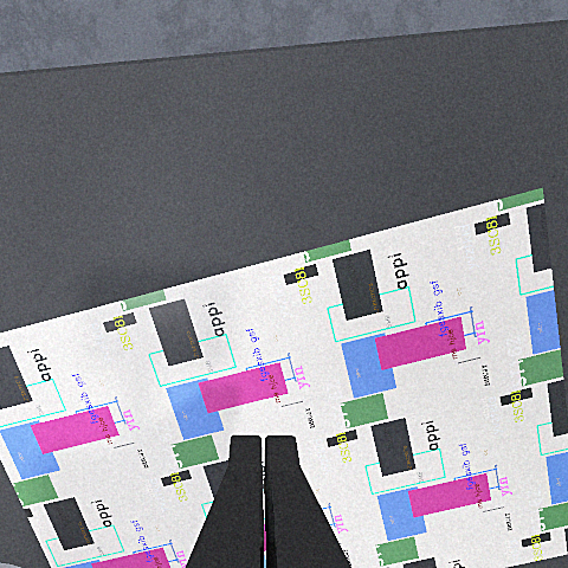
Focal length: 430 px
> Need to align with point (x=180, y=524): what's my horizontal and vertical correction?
4.3 cm left, 11.6 cm down
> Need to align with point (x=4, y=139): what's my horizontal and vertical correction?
11.5 cm left, 9.0 cm up
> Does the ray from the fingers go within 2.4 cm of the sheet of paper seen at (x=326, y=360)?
no
